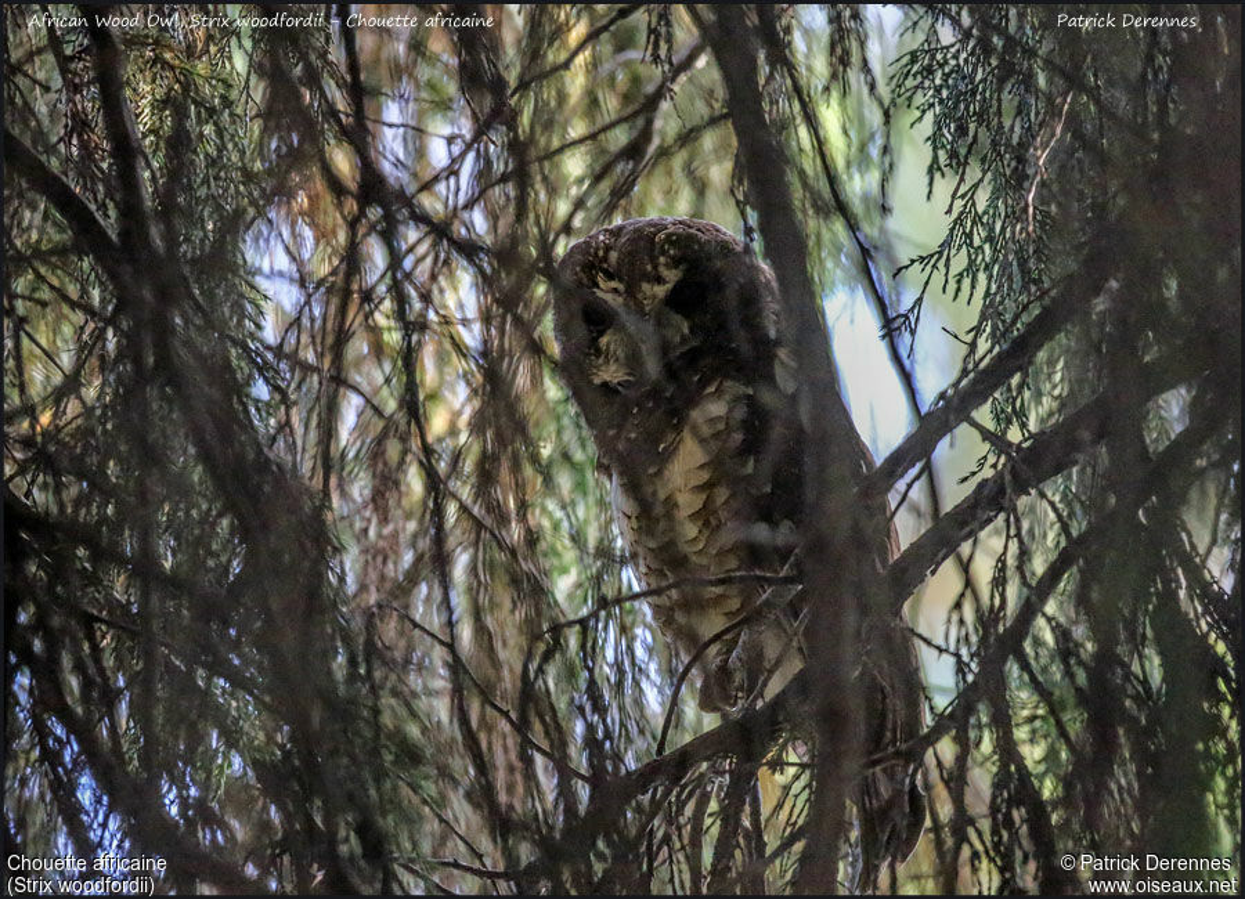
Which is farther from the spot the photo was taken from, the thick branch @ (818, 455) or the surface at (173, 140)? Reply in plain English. Of the thick branch @ (818, 455) and the surface at (173, 140), the more distant from the viewpoint is the surface at (173, 140).
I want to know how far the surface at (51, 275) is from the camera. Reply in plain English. The scene depth at the surface at (51, 275) is 1053 millimeters.
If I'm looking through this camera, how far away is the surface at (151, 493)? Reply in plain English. The camera sees the surface at (151, 493) at a depth of 935 millimeters.
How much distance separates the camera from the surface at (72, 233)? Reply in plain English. The distance between the lens and the surface at (72, 233) is 1002 millimeters.
